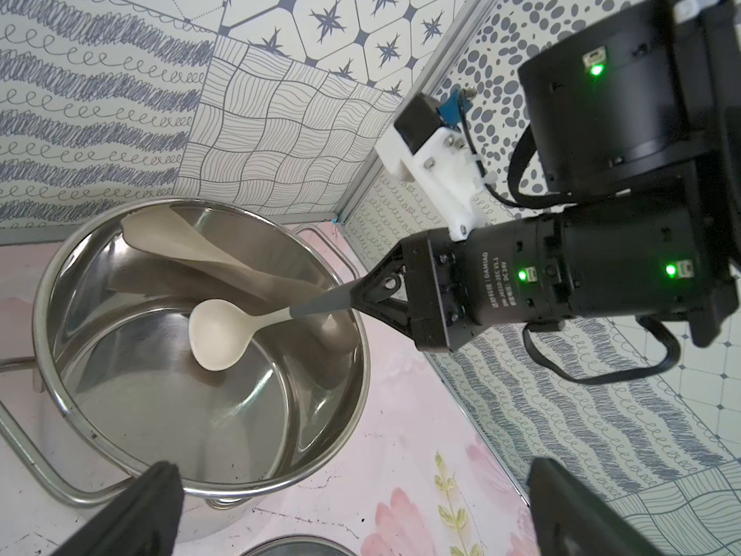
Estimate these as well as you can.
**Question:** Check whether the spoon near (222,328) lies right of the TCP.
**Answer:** no

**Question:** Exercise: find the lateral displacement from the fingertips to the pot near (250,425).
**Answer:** About 12.1cm left.

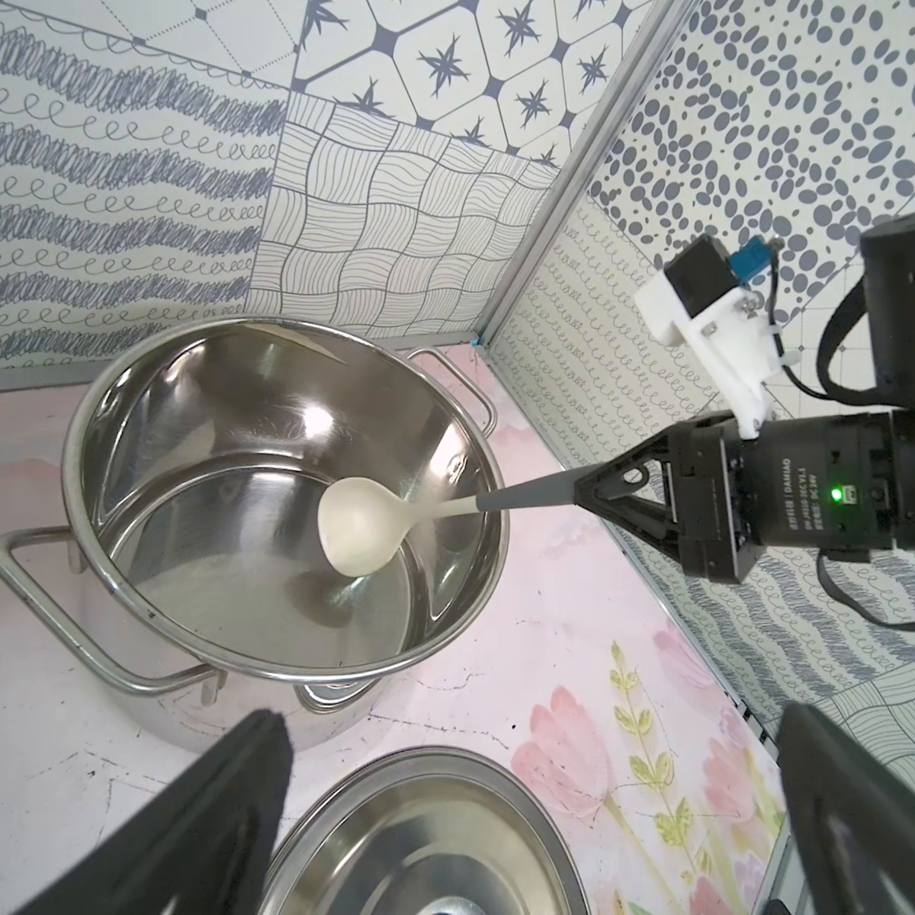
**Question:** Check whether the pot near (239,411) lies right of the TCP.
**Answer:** no

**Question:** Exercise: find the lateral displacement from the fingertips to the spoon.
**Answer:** About 13.9cm left.

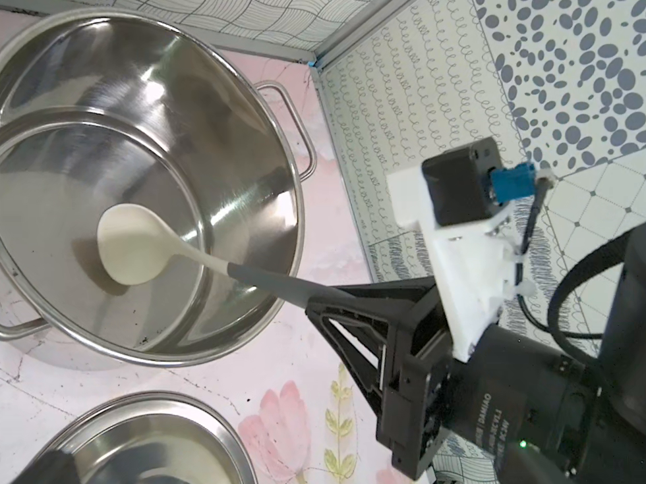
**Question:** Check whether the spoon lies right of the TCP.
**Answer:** no

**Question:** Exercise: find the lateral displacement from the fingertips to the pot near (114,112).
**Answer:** About 18.5cm left.

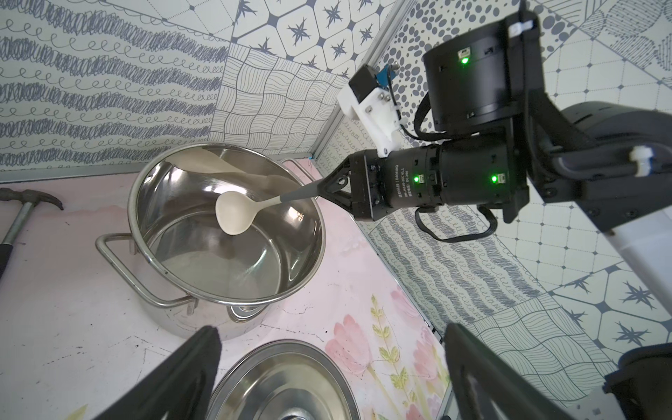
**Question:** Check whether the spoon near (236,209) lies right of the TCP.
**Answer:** no

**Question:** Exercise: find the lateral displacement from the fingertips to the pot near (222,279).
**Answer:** About 19.9cm left.

